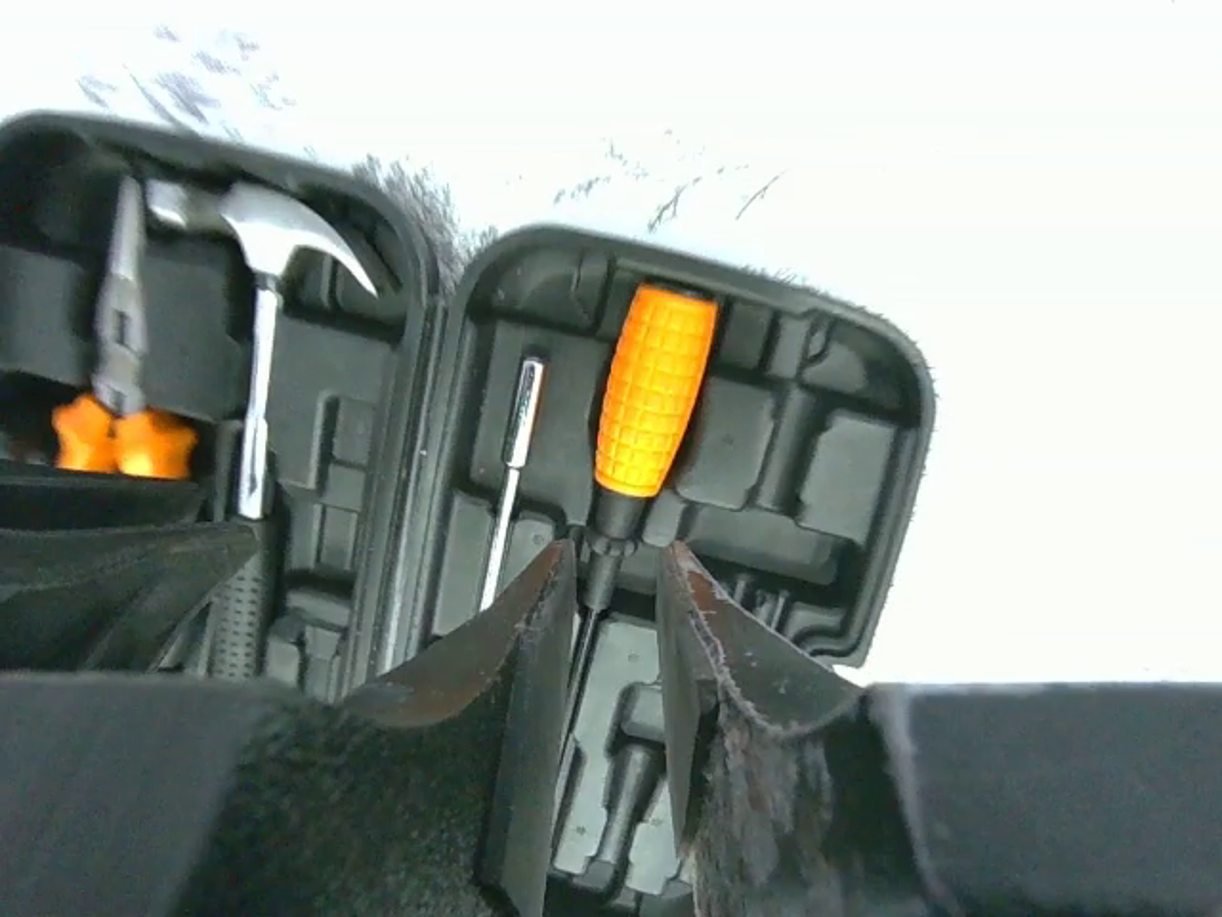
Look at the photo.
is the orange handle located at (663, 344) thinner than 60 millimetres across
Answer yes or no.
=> Yes
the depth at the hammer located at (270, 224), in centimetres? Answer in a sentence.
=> The hammer located at (270, 224) is at a depth of 21.7 centimetres.
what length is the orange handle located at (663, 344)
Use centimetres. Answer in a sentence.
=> The longest measurement of the orange handle located at (663, 344) is around 6.0 centimetres.
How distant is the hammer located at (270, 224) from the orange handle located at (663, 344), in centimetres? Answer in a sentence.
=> Between the orange handle located at (663, 344) and the hammer located at (270, 224), the distance is 12.0 centimetres.
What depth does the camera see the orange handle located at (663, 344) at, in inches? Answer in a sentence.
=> The orange handle located at (663, 344) is at a depth of 8.3 inches.
